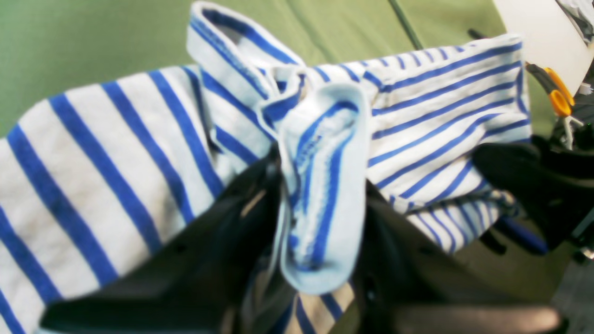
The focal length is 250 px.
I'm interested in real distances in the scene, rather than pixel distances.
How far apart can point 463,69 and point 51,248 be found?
0.927ft

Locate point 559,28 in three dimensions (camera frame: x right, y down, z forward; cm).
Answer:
(39.9, -21.9, 38.1)

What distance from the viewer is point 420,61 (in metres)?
0.191

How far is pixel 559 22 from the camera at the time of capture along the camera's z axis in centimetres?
38.9

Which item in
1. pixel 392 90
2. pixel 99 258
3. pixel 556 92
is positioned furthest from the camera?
pixel 556 92

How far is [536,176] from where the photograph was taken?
7.22 inches

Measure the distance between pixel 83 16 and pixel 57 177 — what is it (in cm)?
10.4

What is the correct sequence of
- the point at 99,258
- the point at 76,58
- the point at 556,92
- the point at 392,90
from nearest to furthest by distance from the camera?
the point at 99,258 < the point at 76,58 < the point at 392,90 < the point at 556,92

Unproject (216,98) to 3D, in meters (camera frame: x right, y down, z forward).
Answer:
(-0.043, -0.036, 0.129)

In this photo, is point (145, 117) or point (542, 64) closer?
point (145, 117)

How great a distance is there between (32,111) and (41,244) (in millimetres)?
67

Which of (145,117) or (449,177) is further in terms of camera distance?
(449,177)

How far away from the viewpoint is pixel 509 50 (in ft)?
0.678

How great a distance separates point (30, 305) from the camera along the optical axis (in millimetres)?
108

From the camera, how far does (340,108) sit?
0.310ft

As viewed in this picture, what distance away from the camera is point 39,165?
11.1cm

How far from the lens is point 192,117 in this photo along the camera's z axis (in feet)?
0.445

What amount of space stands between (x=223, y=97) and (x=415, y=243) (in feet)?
0.357

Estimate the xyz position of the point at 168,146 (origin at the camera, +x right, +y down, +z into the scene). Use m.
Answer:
(-0.069, -0.012, 0.131)

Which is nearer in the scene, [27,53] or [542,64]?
[27,53]

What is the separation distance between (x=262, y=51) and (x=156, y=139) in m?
0.072

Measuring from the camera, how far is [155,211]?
12.1 cm

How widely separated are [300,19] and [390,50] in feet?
0.300
